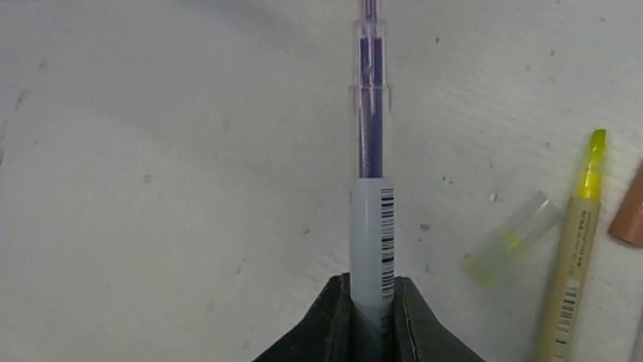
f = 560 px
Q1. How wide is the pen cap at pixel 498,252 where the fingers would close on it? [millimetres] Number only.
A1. 13

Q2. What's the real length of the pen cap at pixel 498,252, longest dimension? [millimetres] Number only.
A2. 40

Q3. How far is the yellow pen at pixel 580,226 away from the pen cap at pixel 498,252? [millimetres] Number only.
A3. 31

